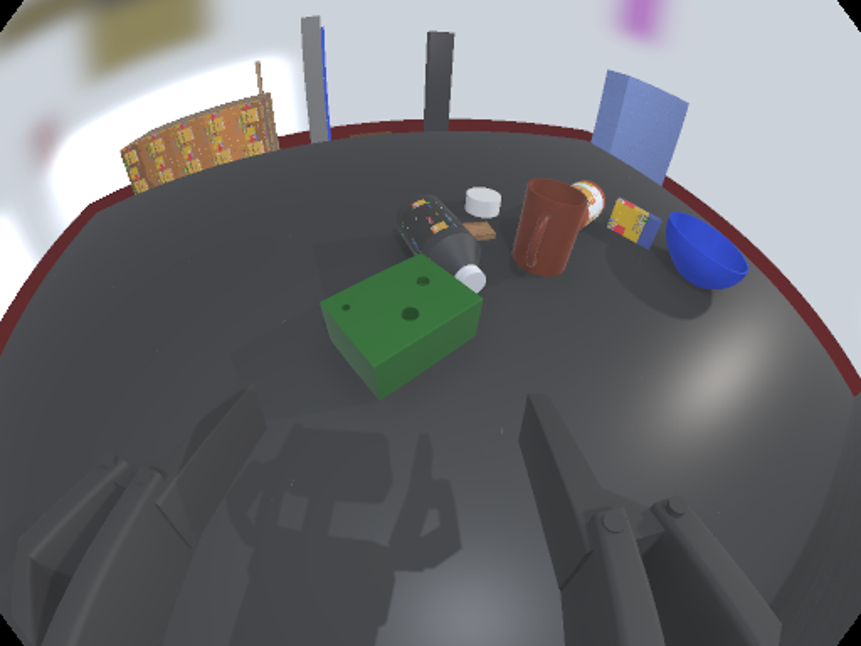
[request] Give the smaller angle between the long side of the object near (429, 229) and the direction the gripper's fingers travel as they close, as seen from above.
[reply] 66°
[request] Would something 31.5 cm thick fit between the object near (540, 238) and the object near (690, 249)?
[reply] No
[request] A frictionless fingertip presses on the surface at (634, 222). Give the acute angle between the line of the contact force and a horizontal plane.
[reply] 1°
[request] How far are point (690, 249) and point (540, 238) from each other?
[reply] 26.5 cm
